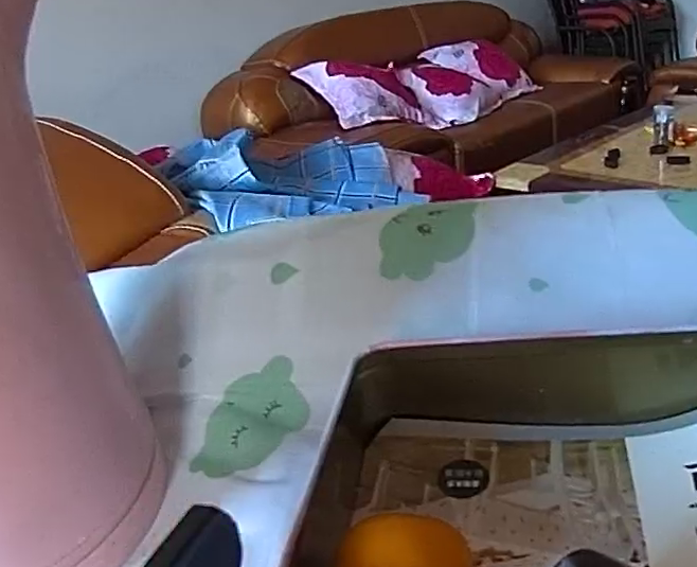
**In terms of depth, which comes first from the camera: pixel (482, 497) or pixel (371, 275)?
1: pixel (482, 497)
2: pixel (371, 275)**
1

**Tell me the distance between the camera and pixel (200, 43).
1: 5011 mm
2: 2535 mm
3: 9906 mm
4: 1282 mm**
2

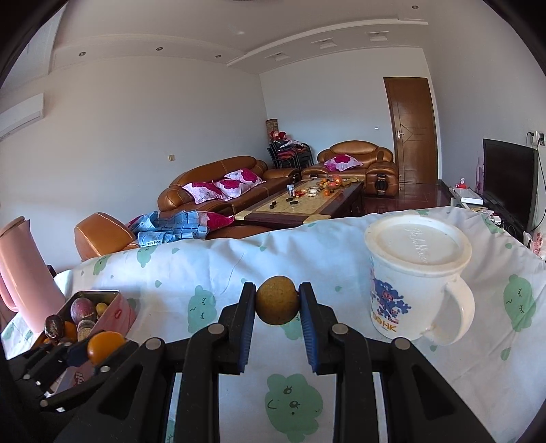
**In terms of depth, which comes first from the camera: pixel (132, 294) or pixel (443, 200)?
1: pixel (443, 200)
2: pixel (132, 294)**
2

**Tell me the distance between the camera and pixel (248, 252).
1: 168 mm
2: 101 mm
3: 61 mm
4: 277 mm**
4

